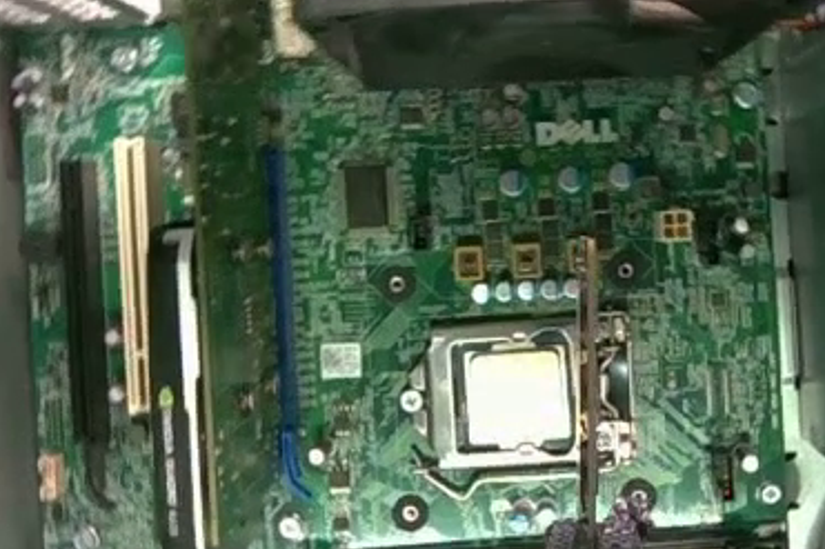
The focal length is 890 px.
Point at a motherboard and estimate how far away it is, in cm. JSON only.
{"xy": [305, 276], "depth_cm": 29.0}
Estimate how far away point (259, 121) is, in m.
0.273
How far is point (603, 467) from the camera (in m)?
0.290
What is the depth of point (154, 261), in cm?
22.0
